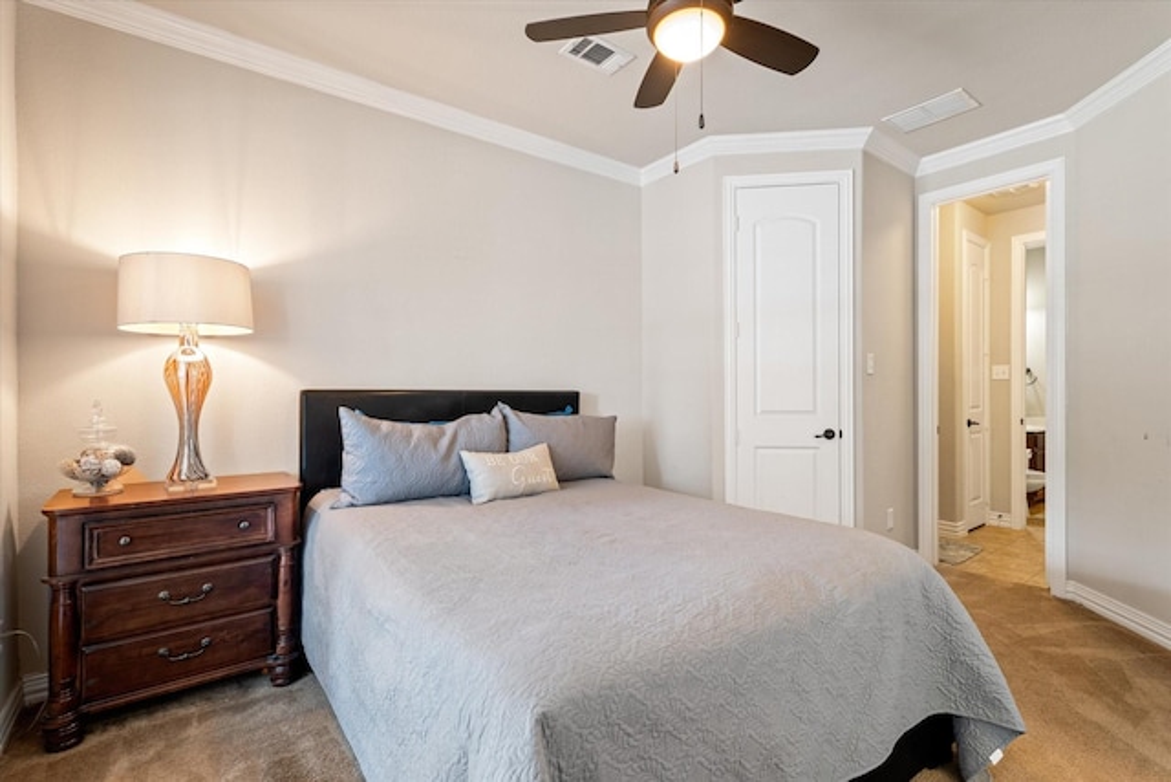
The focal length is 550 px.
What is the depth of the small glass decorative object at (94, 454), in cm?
189.6
